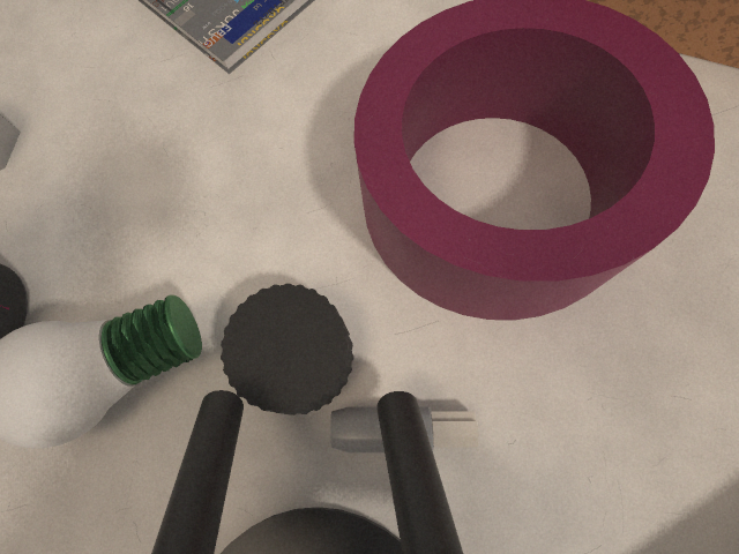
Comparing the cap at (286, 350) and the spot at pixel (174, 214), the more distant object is the spot at pixel (174, 214).
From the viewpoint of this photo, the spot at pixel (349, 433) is 0.157 m away.
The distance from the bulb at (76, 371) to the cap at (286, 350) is 0.070 m.
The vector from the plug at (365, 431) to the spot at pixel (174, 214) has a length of 0.128 m.
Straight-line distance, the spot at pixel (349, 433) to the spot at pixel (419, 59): 0.132 m.
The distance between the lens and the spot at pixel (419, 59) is 0.160 m.
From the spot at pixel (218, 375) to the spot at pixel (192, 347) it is 0.024 m.
